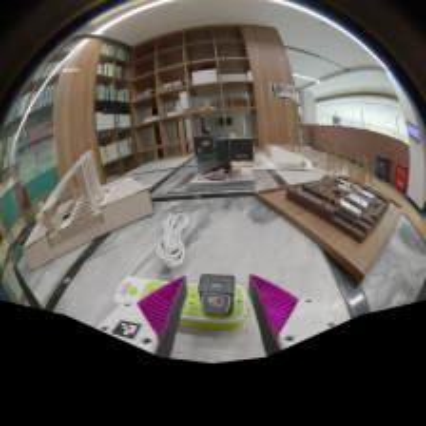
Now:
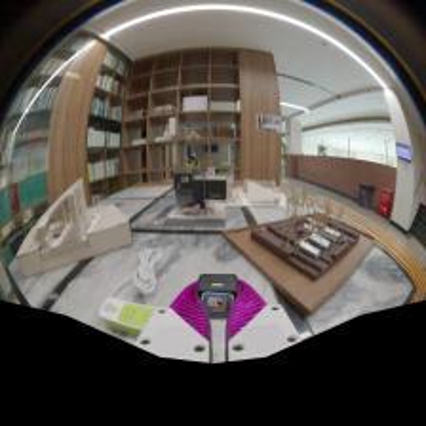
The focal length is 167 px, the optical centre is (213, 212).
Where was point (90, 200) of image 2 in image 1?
[105, 180]
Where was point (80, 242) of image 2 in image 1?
[93, 217]
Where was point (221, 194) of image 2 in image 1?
[248, 154]
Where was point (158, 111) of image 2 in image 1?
[167, 87]
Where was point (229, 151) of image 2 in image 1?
[243, 122]
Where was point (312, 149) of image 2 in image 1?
[327, 119]
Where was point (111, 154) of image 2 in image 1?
[123, 135]
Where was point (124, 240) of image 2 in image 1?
[144, 210]
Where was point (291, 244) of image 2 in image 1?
[331, 203]
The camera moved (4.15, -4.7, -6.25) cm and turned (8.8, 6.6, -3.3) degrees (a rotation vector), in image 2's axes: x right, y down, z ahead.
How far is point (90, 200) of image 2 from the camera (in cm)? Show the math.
In image 1: (105, 180)
Lens distortion: too large to triangulate
Depth ~ 175.9 cm
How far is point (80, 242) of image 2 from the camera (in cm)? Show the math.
In image 1: (93, 217)
Lens distortion: too large to triangulate
Depth ~ 40.4 cm
